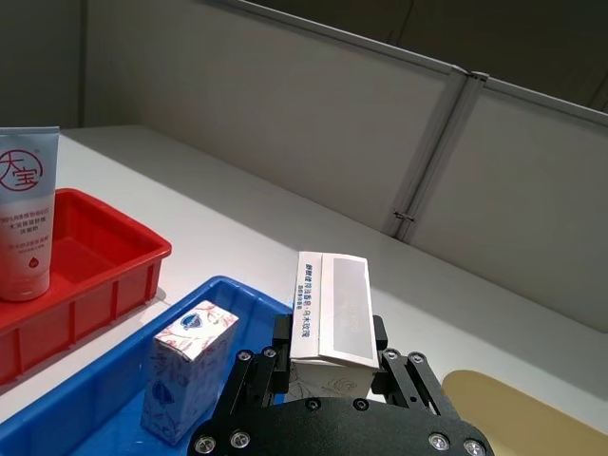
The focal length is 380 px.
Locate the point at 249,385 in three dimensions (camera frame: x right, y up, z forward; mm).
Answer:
(-20, -60, 142)

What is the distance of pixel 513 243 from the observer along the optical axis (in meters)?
0.74

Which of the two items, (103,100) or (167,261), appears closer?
(167,261)

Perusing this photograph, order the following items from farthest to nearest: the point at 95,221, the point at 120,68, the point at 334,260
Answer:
the point at 120,68 → the point at 95,221 → the point at 334,260

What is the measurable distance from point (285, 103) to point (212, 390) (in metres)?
0.68

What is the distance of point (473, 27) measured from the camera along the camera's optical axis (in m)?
1.97

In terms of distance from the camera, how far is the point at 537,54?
1900 millimetres

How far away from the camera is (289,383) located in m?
0.15

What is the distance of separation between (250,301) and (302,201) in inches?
19.61

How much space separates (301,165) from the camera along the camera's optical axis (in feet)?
2.88

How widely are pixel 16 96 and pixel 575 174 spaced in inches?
53.13

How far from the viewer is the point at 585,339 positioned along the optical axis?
67.8 centimetres

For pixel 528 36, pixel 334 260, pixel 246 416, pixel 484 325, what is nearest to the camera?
pixel 246 416

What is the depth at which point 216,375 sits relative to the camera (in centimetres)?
31.8

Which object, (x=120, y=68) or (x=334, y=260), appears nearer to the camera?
(x=334, y=260)

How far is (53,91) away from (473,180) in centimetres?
114.9

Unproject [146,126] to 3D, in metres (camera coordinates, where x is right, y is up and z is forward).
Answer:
(-0.431, 0.283, 1.030)

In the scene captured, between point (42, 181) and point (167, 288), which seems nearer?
point (42, 181)

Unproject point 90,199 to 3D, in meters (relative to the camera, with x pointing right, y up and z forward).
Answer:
(-0.266, 0.036, 0.467)

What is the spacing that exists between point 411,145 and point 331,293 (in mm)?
669

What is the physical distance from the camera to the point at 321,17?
226.5 centimetres

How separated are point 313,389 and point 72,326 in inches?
11.43

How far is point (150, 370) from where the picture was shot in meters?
0.28
